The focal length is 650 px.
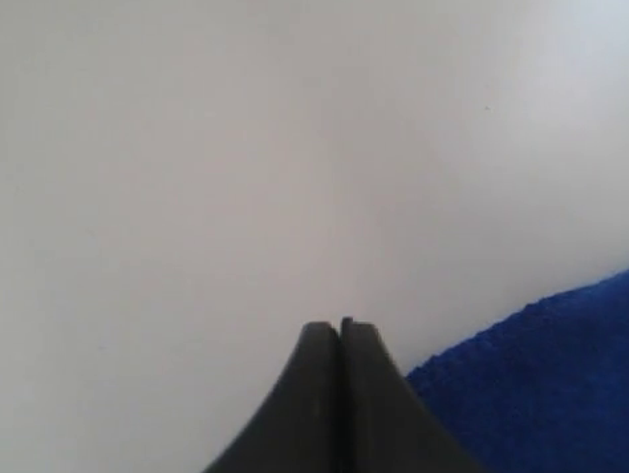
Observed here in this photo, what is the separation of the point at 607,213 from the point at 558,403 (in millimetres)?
70

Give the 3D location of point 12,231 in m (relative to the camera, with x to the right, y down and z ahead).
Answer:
(-0.094, -0.002, 0.207)

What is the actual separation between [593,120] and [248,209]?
12.1 cm

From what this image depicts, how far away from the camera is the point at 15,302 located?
19.7 centimetres

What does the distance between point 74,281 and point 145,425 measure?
4.9cm

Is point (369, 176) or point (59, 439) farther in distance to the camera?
point (369, 176)

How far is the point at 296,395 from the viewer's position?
9.0 centimetres

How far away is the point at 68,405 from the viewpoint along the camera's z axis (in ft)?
0.60

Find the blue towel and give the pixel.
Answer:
[597, 412]

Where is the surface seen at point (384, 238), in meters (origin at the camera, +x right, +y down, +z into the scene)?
(0.022, 0.001, 0.204)

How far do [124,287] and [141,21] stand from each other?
10.6cm

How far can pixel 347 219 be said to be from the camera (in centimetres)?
20.7

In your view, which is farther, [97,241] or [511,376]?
[97,241]

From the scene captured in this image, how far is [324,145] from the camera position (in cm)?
21.9

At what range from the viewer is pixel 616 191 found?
20.9 cm

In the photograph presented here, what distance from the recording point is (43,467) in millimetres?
177

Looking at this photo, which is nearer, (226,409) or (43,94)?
(226,409)

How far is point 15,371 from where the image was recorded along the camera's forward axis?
0.618 feet
